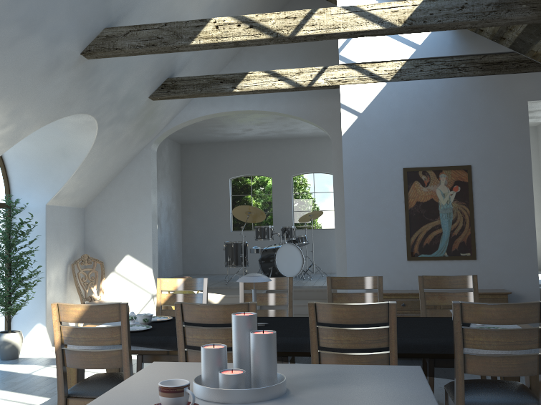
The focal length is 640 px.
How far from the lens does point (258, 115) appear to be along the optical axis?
11.1 m

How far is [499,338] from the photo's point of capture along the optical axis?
3316mm

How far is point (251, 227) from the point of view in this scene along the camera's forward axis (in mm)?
14138

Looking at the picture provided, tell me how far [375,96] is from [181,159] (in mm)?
7654

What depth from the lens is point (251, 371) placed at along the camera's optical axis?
2028 mm

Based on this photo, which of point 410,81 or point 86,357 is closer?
point 86,357

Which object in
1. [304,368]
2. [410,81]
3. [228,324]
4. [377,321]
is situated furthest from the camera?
[410,81]

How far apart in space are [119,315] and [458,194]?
472 cm

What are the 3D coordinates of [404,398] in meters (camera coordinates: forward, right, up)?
(1.93, 0.40, -0.58)

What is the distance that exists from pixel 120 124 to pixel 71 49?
2.16 metres

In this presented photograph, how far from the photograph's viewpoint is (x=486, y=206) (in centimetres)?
717

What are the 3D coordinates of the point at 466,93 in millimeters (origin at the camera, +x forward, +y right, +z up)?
(7247, 2195, 1231)

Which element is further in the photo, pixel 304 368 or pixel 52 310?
pixel 52 310

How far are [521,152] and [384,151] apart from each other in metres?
1.47

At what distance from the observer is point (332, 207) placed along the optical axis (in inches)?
548

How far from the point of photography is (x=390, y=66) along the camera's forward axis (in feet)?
24.2

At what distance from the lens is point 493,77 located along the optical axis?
722 centimetres

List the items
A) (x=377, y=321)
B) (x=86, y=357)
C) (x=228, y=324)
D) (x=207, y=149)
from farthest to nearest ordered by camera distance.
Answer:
(x=207, y=149)
(x=228, y=324)
(x=86, y=357)
(x=377, y=321)

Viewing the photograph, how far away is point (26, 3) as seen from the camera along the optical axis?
15.4 feet

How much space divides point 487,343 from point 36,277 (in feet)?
20.2

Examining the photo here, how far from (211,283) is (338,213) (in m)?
3.58

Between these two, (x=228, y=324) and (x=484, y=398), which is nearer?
(x=484, y=398)

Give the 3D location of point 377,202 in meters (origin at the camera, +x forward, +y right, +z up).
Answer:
(7.33, 1.22, 0.00)
